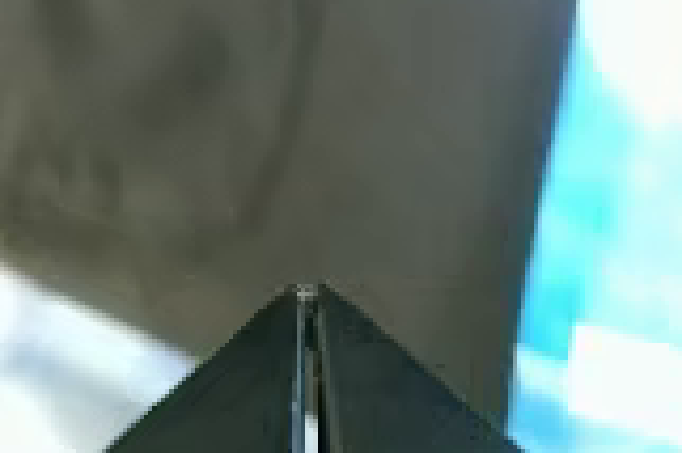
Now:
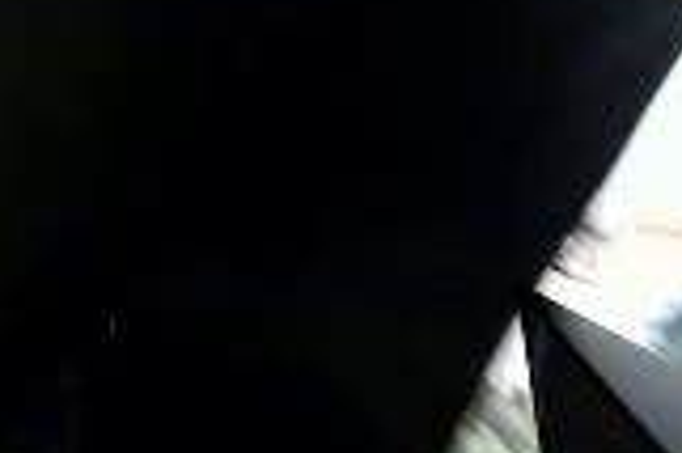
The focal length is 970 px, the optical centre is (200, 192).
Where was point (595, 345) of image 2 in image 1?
on the gripper
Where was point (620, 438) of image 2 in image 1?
on the gripper
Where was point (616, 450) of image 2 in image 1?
on the gripper
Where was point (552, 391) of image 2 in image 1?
on the gripper
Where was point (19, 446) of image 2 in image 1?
on the gripper
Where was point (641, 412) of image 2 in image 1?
on the gripper
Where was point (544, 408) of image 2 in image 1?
on the gripper
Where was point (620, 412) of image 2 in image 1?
on the gripper
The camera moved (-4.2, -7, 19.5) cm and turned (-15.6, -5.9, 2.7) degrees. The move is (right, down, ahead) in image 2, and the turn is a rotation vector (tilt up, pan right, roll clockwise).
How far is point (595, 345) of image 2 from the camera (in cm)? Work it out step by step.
In image 1: it moves with the camera, so can't triangulate
Depth ≈ 13.8 cm
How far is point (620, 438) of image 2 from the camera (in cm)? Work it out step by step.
In image 1: it moves with the camera, so can't triangulate
Depth ≈ 12.6 cm
